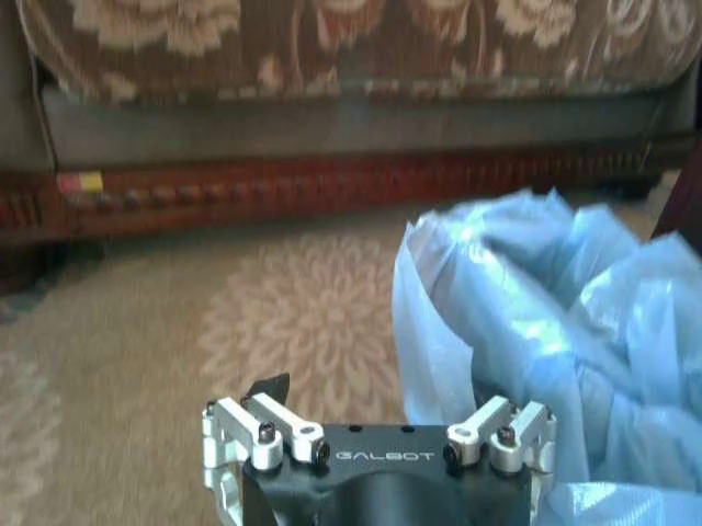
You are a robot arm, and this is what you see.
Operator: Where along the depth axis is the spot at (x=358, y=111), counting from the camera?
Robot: The spot at (x=358, y=111) sits about 66.3 cm away.
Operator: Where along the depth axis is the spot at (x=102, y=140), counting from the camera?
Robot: The spot at (x=102, y=140) sits about 53.8 cm away.
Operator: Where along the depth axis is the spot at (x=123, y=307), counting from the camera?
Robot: The spot at (x=123, y=307) sits about 59.1 cm away.
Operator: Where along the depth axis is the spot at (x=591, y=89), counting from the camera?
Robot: The spot at (x=591, y=89) sits about 74.6 cm away.
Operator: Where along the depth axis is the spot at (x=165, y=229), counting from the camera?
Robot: The spot at (x=165, y=229) sits about 61.4 cm away.
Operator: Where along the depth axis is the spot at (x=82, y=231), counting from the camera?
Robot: The spot at (x=82, y=231) sits about 56.6 cm away.
